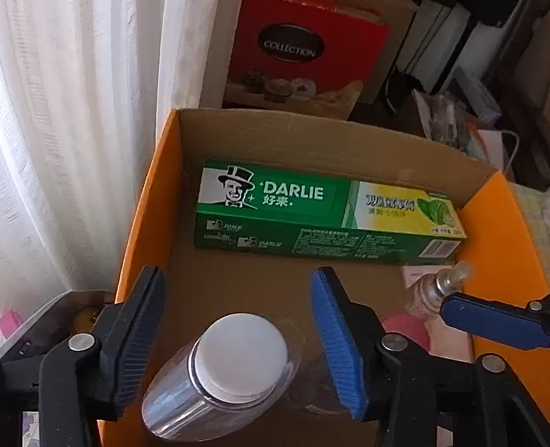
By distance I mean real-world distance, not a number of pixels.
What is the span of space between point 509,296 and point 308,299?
0.178 m

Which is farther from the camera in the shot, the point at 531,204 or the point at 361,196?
the point at 531,204

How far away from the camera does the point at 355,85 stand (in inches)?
24.61

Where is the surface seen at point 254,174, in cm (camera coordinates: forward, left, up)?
(27.5, 1.5, 3.8)

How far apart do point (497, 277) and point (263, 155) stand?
23.4 centimetres

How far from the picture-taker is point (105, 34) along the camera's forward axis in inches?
8.42

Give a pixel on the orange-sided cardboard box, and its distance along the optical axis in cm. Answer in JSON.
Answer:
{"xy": [138, 218], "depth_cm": 17.4}

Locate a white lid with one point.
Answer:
(234, 375)

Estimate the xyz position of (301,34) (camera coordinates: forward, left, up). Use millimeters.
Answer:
(532, -51, 308)

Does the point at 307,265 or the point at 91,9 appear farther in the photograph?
the point at 307,265

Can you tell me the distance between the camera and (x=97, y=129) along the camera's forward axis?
279 mm

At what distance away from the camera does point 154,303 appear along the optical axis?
0.325ft

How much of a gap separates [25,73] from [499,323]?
33.4 centimetres

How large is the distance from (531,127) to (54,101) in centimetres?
103.1

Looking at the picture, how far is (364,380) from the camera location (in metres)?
0.072

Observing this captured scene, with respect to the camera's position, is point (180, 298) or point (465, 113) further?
point (465, 113)

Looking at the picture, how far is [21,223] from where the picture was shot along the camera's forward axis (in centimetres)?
26.4

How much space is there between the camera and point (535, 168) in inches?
28.57

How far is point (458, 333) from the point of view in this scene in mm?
284
